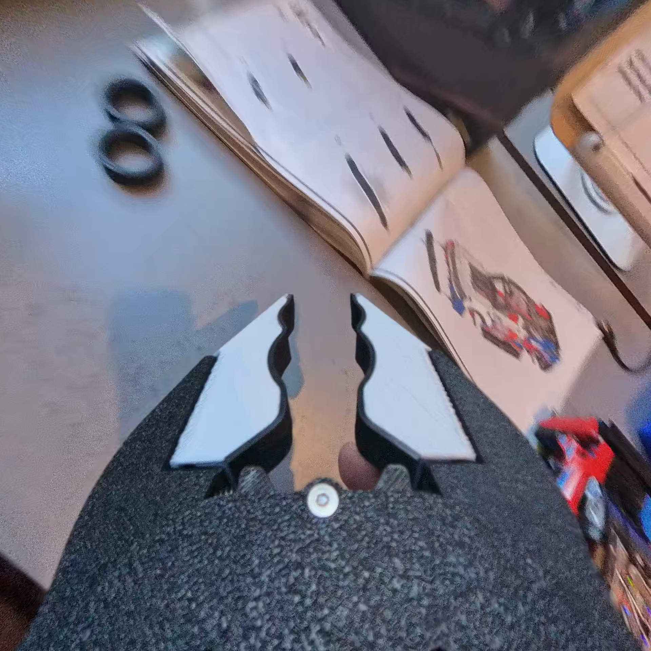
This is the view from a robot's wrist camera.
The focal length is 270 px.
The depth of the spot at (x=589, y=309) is 35.0 centimetres.
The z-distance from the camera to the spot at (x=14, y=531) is 15.2 centimetres.
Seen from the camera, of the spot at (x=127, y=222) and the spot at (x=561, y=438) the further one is the spot at (x=561, y=438).
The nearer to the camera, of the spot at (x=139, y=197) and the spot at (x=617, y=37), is the spot at (x=139, y=197).
